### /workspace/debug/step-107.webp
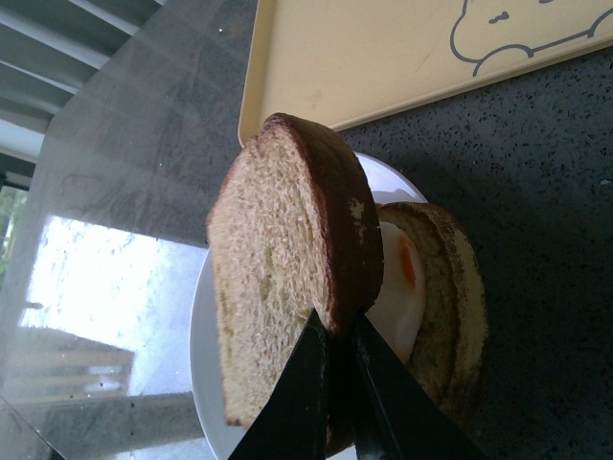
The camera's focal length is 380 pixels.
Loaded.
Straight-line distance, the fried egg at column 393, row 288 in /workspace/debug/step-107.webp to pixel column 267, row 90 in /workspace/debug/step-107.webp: 0.255 m.
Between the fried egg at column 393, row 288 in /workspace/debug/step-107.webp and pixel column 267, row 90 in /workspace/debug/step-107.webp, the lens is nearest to the fried egg at column 393, row 288 in /workspace/debug/step-107.webp.
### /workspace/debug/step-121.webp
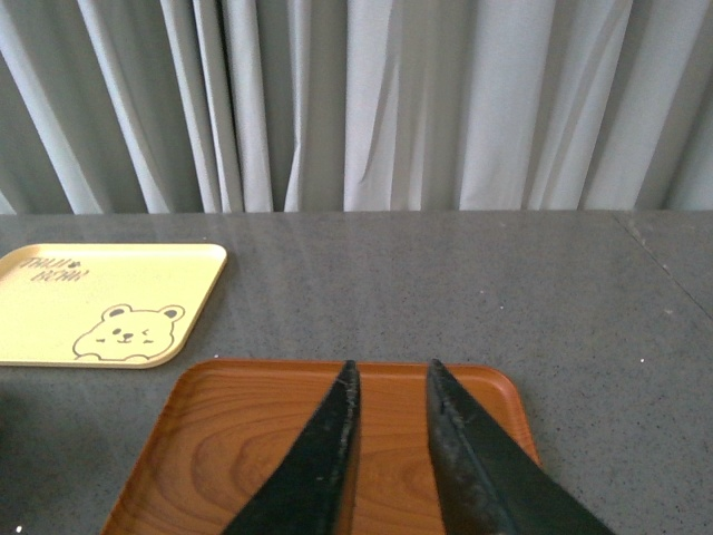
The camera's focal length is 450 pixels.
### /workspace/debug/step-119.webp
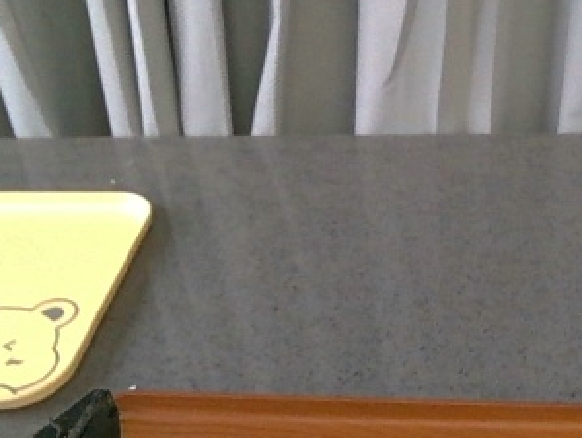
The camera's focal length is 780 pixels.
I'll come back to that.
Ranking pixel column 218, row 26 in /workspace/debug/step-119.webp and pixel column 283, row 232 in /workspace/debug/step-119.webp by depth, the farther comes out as pixel column 218, row 26 in /workspace/debug/step-119.webp.
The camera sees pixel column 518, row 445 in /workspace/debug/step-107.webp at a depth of 0.153 m.
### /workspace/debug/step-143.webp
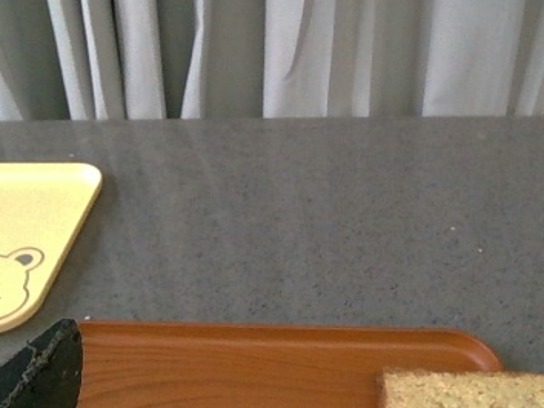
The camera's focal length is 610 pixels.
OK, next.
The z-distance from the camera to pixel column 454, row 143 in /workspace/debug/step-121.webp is 0.666 m.
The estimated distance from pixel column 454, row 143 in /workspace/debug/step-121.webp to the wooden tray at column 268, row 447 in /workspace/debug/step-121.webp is 0.507 m.
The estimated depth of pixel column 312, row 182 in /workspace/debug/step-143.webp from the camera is 0.590 m.
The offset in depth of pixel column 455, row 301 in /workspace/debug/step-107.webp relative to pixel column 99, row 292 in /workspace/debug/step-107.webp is -0.388 m.
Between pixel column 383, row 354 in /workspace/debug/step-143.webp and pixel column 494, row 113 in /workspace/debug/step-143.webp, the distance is 0.391 m.
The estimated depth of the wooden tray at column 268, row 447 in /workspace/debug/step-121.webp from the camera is 0.352 m.
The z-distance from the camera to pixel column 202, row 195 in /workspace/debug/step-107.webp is 0.387 m.
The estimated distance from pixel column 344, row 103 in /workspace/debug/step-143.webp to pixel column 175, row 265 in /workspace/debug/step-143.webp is 0.311 m.
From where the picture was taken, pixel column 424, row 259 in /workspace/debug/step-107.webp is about 0.145 m away.
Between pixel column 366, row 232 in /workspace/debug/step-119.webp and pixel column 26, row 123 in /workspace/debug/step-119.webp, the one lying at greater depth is pixel column 26, row 123 in /workspace/debug/step-119.webp.
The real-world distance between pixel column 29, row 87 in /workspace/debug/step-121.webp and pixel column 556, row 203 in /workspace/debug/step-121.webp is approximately 0.781 m.
